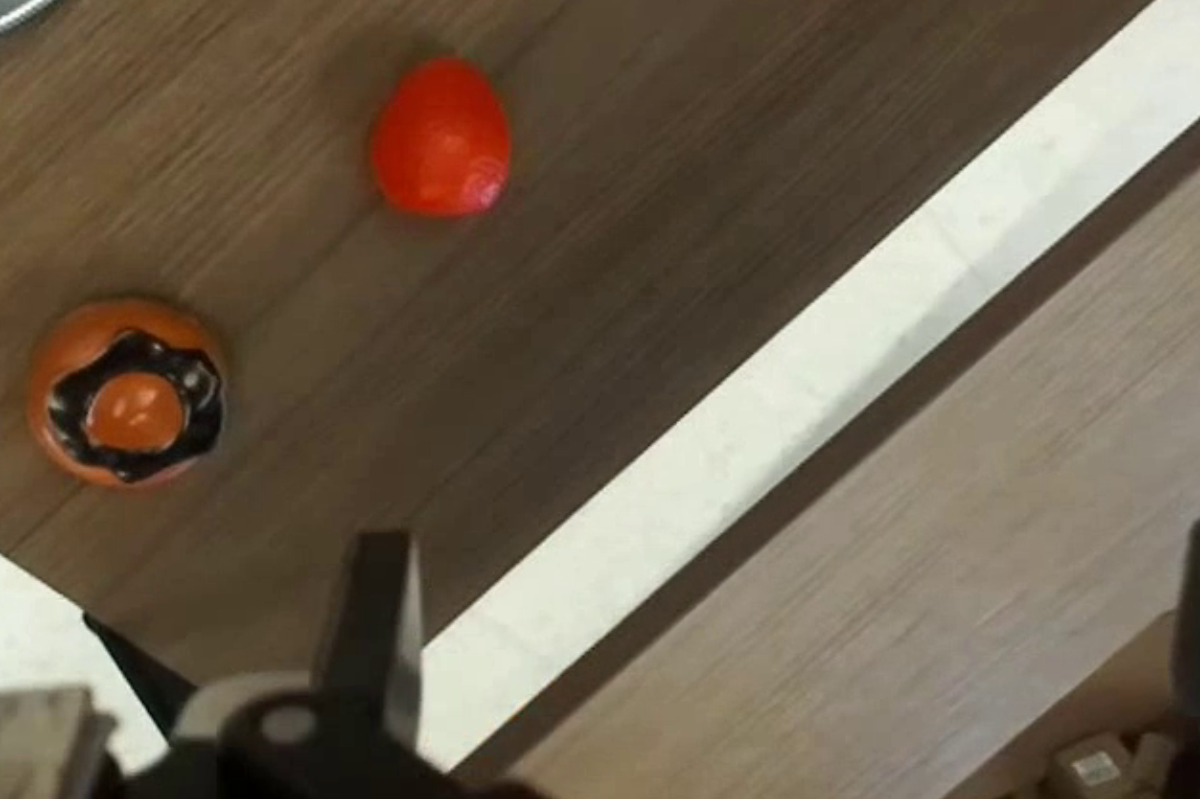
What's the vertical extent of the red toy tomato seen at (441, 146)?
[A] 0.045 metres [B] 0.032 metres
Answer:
B
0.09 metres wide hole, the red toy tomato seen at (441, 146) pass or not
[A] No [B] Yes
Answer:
B
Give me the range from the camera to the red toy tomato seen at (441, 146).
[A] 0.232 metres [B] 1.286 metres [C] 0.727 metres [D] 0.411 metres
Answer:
D
